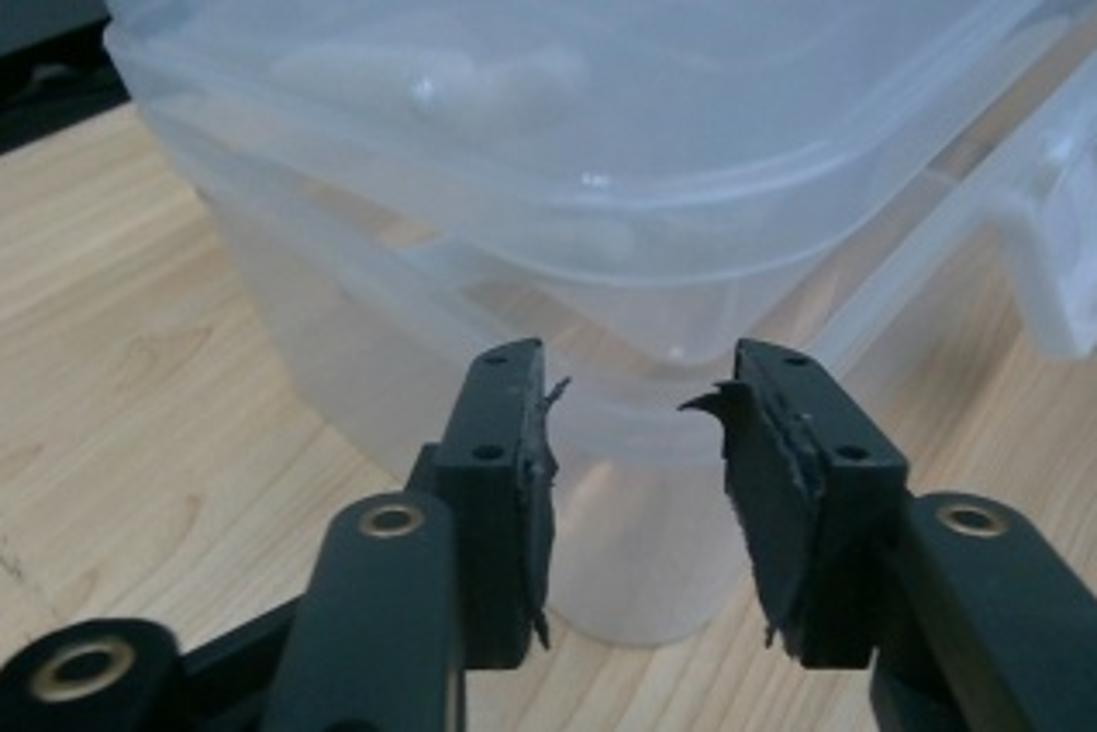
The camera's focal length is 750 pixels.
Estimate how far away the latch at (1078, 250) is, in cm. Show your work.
Actual size: about 6.4 cm
Endpoints: (1069, 116), (1085, 353)
Apparent size = sqrt((1085 - 1069)^2 + (353 - 116)^2) = 238 px
Distance from the camera = focal length * actual size / apparent size = 750 * 6.4 / 238 = 20.2 cm
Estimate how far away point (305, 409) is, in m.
0.250
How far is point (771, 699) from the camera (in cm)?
18.8
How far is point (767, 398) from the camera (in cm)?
9.6
